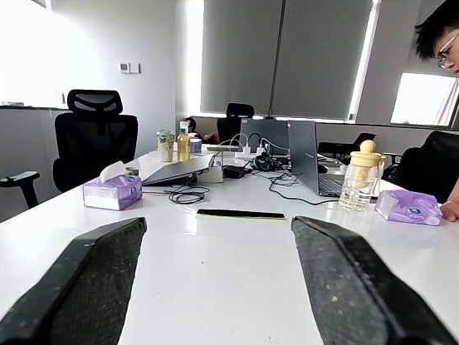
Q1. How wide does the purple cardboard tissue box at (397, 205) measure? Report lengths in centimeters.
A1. approx. 8.2cm

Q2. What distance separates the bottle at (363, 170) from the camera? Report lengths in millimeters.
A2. approx. 654mm

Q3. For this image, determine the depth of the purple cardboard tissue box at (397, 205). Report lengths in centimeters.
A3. approx. 62.1cm

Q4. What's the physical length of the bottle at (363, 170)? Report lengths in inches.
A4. approx. 7.1in

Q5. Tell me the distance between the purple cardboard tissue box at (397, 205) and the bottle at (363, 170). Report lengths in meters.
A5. approx. 0.118m

